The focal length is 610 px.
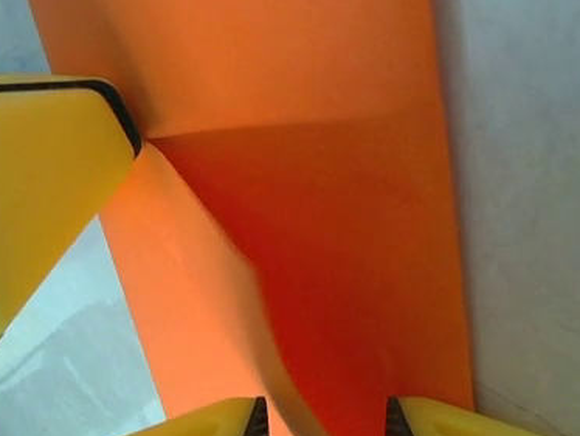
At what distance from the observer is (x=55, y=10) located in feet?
0.39

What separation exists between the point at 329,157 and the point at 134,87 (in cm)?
4.5

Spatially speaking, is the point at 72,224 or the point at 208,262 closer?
the point at 72,224

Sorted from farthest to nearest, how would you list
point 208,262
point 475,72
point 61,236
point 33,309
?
1. point 33,309
2. point 208,262
3. point 61,236
4. point 475,72

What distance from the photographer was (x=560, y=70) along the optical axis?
0.195ft

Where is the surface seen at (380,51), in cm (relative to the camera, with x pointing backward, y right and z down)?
(-7.2, 1.1, -2.0)

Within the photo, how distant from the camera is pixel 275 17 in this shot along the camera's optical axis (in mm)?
81

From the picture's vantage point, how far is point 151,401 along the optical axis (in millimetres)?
173

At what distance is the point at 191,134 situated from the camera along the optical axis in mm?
105

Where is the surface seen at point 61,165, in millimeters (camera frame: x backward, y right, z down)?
(-94, -35, -8)

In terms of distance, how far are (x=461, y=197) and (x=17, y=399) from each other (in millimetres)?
271

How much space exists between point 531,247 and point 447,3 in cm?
2.9

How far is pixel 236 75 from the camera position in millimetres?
91

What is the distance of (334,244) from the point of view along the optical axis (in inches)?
3.62

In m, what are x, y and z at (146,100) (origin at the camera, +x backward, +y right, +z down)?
(-0.110, -0.026, -0.021)

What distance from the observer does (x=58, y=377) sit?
0.23 metres

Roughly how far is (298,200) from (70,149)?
36mm

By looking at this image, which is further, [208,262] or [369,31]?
[208,262]

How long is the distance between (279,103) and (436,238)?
0.03 meters

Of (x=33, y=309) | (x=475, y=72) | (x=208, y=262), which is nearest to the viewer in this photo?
(x=475, y=72)

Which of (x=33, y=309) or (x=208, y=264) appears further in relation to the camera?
(x=33, y=309)

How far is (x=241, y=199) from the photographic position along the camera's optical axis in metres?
0.10

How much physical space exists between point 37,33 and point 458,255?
0.329ft
